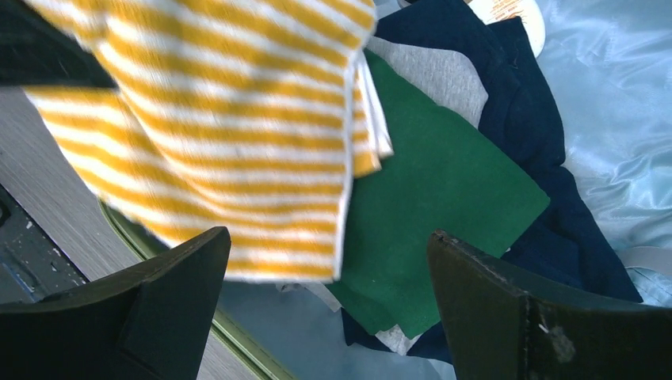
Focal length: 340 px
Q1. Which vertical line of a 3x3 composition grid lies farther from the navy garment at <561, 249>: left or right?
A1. Left.

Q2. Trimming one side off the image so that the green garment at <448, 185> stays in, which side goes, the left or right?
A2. Left.

